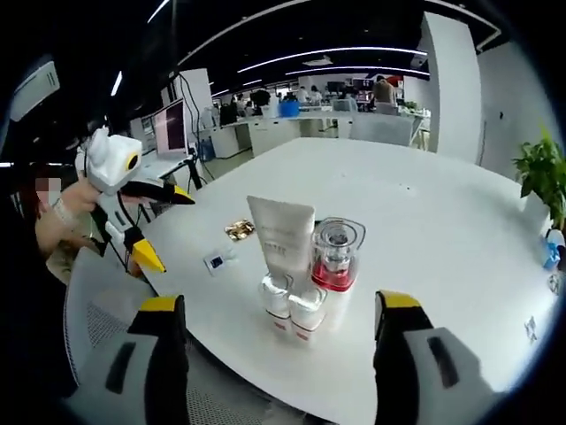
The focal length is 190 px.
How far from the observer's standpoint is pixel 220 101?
4618mm

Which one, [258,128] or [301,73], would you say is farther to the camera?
[301,73]

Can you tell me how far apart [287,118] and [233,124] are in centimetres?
119.1

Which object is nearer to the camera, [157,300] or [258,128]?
[157,300]

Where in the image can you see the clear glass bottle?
[336,257]

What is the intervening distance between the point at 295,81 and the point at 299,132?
310.3 centimetres

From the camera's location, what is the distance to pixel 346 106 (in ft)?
9.617

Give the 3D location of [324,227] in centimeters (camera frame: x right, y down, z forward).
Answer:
(3.3, 1.2, 13.9)

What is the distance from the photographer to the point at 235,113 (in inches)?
128.82

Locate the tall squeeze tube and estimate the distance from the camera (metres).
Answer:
(283, 239), 0.154 metres

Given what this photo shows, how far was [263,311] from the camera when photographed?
249mm

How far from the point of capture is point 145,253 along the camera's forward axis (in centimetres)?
14.0

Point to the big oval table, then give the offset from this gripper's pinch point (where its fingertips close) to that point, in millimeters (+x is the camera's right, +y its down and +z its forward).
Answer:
(424, 212), offset (353, -54, 242)

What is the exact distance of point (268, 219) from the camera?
6.01 inches

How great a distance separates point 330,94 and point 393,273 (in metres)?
5.076

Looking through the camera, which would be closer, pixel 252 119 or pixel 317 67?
pixel 252 119

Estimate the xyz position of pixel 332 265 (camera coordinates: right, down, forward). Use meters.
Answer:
(0.039, 0.041, 0.136)

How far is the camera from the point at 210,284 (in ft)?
0.986

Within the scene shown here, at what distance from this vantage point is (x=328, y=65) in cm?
397.8

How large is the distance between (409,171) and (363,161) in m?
0.196
